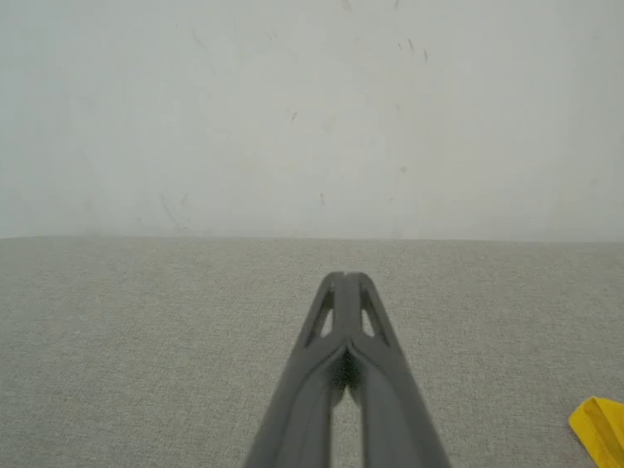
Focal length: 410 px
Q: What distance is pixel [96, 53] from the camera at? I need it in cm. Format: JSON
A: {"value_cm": 59.5}
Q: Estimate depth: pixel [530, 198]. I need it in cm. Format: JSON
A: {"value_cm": 57.1}
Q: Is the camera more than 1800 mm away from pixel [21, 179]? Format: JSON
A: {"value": false}
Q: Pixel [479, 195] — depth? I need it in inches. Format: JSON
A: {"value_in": 23.0}
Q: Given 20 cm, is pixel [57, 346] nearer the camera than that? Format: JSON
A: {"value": false}
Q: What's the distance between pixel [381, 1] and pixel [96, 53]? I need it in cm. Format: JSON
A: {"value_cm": 40.3}
